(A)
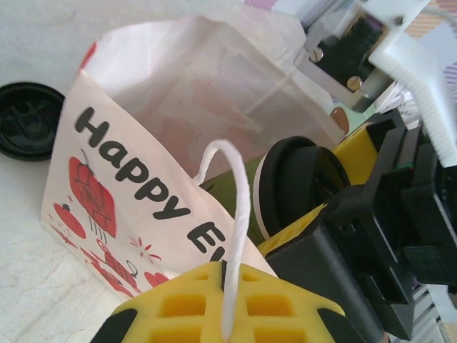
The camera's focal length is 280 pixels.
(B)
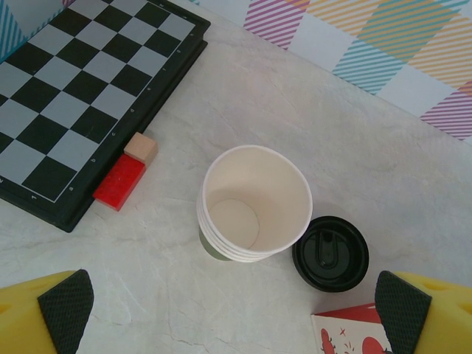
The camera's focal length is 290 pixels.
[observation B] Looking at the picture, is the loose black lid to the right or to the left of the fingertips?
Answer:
Right
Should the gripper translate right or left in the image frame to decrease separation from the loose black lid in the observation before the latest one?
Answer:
Left
